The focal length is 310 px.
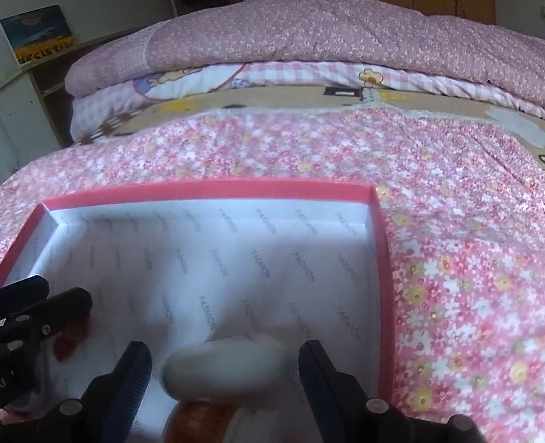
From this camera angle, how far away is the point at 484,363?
0.13 meters

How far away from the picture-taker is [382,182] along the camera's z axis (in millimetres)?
273

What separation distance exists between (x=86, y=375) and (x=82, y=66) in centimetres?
82.4

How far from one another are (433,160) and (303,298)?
23.3 centimetres

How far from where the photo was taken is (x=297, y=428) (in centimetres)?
12.0

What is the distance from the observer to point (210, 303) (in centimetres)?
17.4

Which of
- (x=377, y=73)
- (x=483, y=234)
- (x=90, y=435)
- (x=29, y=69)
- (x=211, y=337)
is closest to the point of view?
(x=90, y=435)

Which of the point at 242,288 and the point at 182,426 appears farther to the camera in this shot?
the point at 242,288

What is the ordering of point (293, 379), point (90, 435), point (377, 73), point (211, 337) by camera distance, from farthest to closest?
point (377, 73)
point (211, 337)
point (293, 379)
point (90, 435)

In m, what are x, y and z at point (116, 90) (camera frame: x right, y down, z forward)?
(-0.371, -0.345, 0.657)

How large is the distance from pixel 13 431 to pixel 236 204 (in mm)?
183

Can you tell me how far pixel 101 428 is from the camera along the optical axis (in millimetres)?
55

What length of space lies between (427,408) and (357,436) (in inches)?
3.63

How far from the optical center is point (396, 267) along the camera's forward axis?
178 mm

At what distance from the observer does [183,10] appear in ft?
8.68

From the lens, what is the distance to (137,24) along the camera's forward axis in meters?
2.10

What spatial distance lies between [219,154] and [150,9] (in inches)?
115.58

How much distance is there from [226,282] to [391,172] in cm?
20.2

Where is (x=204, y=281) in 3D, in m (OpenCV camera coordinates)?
(-0.042, 0.037, 0.186)

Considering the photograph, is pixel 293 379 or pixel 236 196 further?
pixel 236 196

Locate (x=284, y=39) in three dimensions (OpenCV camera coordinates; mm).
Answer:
(38, -369, 550)

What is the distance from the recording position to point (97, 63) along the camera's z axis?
0.63 meters
